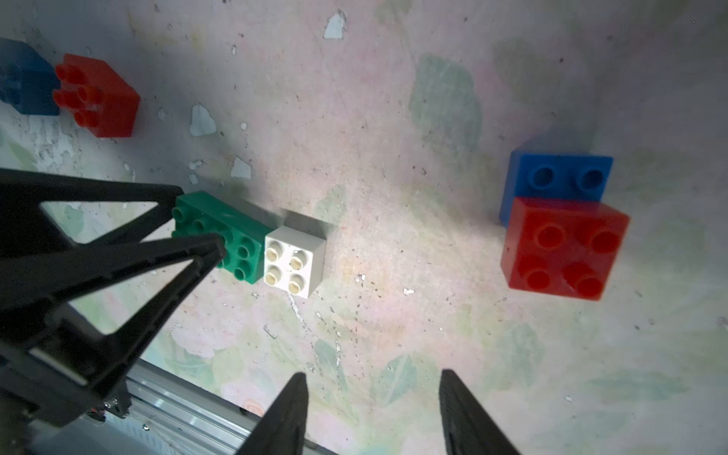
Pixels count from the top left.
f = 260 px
(1) Give the two-axis move, ignoring depth, that centers the gripper on the red brick at x=563, y=248.
Solution: right: 7.1 cm; up: 4.2 cm
(2) If we only count the gripper's forward direction, how far is the red brick at x=563, y=248 from the fingertips?
Solution: about 1.9 cm
